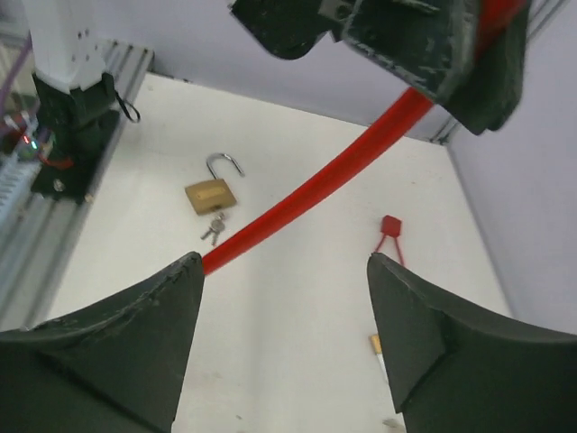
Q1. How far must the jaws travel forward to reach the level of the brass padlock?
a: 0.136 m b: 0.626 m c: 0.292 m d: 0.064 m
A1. c

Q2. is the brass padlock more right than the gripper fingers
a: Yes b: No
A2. b

